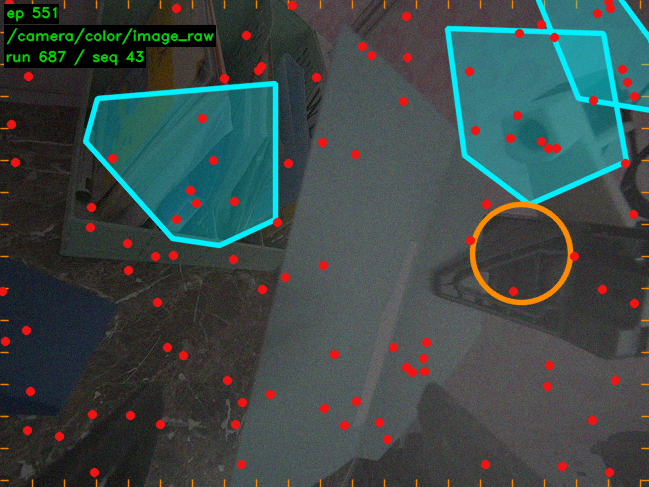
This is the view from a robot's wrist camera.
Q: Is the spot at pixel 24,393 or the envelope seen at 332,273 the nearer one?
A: envelope seen at 332,273
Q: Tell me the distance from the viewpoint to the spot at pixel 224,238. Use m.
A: 0.46
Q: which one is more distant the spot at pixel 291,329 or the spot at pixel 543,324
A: spot at pixel 543,324
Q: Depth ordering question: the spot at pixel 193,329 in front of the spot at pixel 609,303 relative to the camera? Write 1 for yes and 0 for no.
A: 0
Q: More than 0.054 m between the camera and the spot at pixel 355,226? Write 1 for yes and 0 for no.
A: 1
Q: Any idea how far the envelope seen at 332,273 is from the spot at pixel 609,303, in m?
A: 0.17
